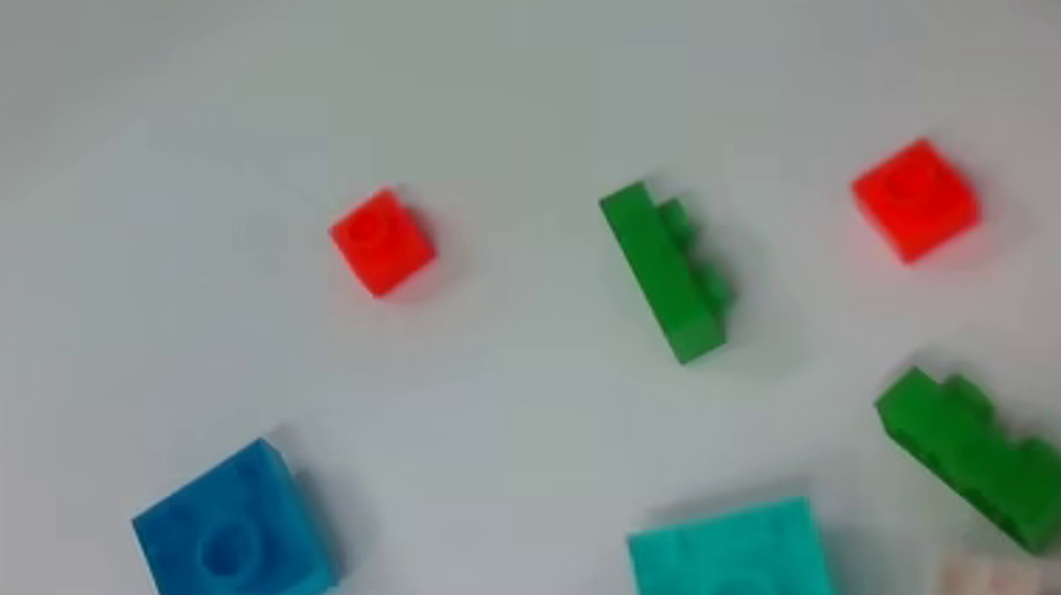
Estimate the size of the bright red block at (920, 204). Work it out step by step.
True span ~ 1.7 cm
Edge pixels: (892, 160), (944, 241)
Span in pixels = sqrt((944 - 892)**2 + (241 - 160)**2) = 96 px
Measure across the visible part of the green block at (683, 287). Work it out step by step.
True span ~ 3.4 cm
Edge pixels: (632, 187), (715, 348)
Span in pixels = sqrt((715 - 632)**2 + (348 - 187)**2) = 181 px
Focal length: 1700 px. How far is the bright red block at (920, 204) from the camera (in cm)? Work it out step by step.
Depth = focal length * true span / span in pixels = 1700 * 1.7 / 96 = 30.1 cm
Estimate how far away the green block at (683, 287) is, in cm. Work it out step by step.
Depth = focal length * true span / span in pixels = 1700 * 3.4 / 181 = 31.9 cm
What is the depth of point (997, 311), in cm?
30.0
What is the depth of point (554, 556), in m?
0.312
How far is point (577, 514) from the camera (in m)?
0.314
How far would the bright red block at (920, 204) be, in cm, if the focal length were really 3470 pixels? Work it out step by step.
Depth = focal length * true span / span in pixels = 3470 * 1.7 / 96 = 61.4 cm
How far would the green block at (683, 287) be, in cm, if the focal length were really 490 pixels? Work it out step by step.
Depth = focal length * true span / span in pixels = 490 * 3.4 / 181 = 9.2 cm
